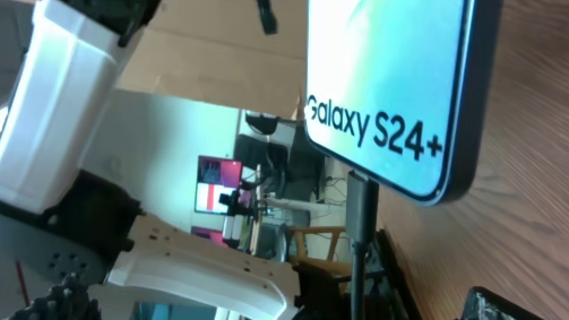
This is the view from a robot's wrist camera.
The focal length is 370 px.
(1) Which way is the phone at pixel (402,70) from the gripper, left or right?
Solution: right
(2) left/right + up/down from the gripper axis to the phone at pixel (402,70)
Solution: right by 2.5 cm, then up by 5.8 cm
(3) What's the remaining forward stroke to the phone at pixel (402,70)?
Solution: approx. 0.9 cm
